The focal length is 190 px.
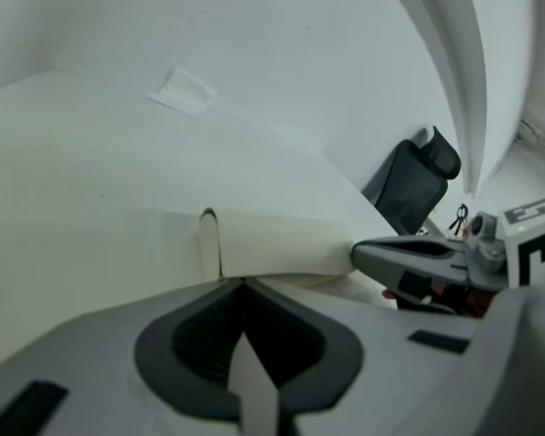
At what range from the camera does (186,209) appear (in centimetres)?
16.2

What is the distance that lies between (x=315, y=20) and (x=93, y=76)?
1.679 ft

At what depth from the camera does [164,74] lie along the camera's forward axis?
10.89 inches

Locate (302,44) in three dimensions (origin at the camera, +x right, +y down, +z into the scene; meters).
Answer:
(0.086, -0.398, 0.328)

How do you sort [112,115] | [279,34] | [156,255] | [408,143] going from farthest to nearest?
[408,143] → [279,34] → [112,115] → [156,255]

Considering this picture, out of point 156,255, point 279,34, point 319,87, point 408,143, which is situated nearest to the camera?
point 156,255

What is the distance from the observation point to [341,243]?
0.579 feet

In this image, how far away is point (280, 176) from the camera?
1.033 feet

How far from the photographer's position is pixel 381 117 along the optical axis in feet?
1.928

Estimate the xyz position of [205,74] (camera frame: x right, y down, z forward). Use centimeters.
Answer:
(-13.7, -30.7, 31.2)

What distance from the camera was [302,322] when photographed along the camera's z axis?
0.232 feet

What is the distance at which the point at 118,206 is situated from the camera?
0.122 metres

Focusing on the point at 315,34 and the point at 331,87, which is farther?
the point at 331,87

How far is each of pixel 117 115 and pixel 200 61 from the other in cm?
22.1

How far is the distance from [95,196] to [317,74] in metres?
0.530

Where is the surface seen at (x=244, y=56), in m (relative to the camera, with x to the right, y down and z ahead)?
(-0.051, -0.347, 0.312)

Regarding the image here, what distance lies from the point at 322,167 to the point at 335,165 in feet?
0.750

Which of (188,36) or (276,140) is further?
(276,140)

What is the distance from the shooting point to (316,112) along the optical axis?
0.486 meters

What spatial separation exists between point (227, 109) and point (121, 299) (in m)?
0.436

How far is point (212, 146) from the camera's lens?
26.5cm

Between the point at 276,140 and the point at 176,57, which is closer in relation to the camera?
the point at 176,57

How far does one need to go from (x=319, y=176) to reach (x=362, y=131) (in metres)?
0.356
